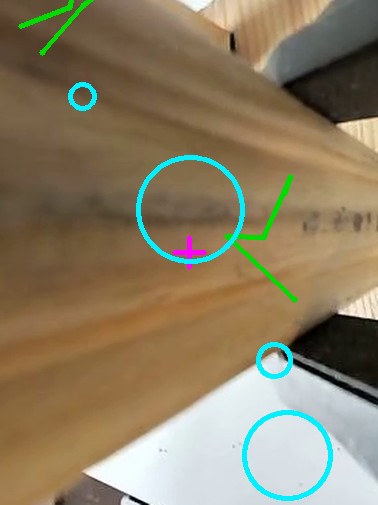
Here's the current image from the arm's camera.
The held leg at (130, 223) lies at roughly 4 cm from the camera.
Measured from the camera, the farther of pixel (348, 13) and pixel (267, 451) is pixel (267, 451).
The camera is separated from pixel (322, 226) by 7 cm.
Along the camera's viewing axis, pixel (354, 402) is 6 cm out.
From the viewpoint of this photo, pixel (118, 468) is 36 cm away.
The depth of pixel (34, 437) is 4 cm.
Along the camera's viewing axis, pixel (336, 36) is 6 cm out.
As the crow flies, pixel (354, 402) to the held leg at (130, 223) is 4 cm.
